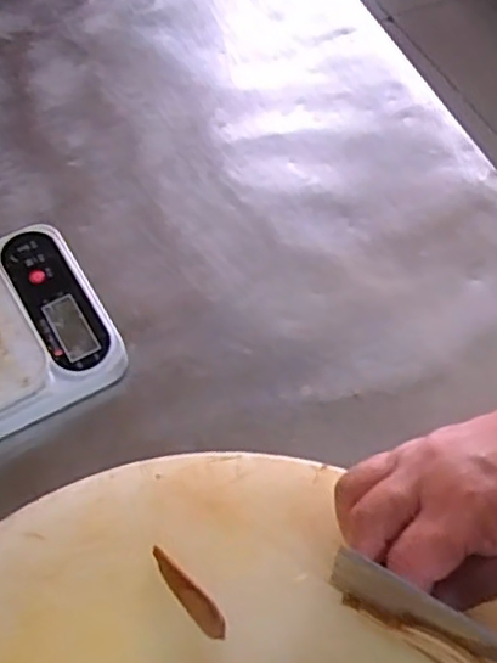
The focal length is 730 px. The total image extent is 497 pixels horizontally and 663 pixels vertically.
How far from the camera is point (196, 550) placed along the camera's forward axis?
15.24 inches

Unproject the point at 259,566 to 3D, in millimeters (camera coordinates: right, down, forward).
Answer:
(5, 125, 385)

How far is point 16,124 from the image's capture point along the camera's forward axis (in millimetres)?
645

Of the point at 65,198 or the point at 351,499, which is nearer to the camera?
the point at 351,499

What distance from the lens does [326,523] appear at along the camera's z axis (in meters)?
0.397

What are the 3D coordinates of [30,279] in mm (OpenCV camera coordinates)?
(-161, -38, 530)

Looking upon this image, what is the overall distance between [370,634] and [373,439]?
145 millimetres

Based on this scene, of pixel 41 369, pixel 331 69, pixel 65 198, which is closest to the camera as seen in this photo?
pixel 41 369

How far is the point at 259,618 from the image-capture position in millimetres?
373

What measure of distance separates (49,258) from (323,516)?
28.2 cm

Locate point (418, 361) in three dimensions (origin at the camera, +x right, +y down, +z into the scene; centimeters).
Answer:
(11.7, 2.2, 52.0)

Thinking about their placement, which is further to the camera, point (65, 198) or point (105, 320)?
point (65, 198)

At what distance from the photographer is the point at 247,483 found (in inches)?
16.16

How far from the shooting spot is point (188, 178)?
24.24 inches

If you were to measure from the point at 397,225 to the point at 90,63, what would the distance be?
1.069 ft

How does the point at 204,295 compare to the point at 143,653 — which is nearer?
the point at 143,653

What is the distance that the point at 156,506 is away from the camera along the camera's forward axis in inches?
15.67

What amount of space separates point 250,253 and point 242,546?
0.255 m

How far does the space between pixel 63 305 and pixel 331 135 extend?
27.8cm

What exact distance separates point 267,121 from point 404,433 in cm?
30.9

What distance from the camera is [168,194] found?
60.4 cm

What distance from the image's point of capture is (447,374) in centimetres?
51.3

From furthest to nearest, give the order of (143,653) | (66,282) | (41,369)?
(66,282) > (41,369) > (143,653)
